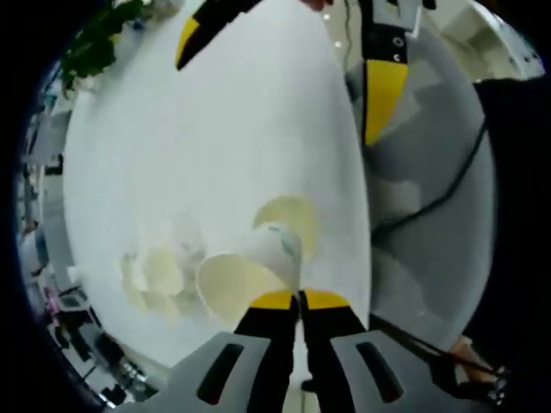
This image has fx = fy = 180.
[request] Give me the range from the camera to the loose paper cups at (x=159, y=275). Measure in cm. Digits only.
[reply] 19.8
[request] I need the actual distance from the spot at pixel (x=158, y=104) to the white tabletop at (x=215, y=146), not the on-screen one. Measure in cm. Digits only.
[reply] 18.3
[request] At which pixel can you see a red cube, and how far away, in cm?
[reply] not visible
